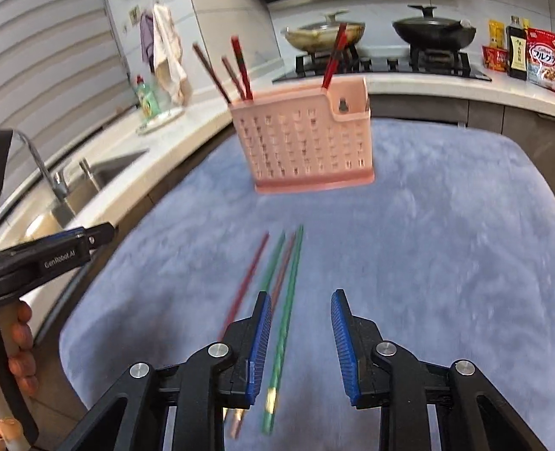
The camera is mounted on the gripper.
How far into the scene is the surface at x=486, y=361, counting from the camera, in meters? 0.15 m
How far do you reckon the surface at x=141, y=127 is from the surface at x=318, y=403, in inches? 41 in
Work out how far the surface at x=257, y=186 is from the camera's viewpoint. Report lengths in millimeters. 412 mm
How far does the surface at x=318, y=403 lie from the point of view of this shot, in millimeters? 175 mm
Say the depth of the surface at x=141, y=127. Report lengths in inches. 34 in
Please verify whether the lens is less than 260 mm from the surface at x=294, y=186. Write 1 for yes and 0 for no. 0
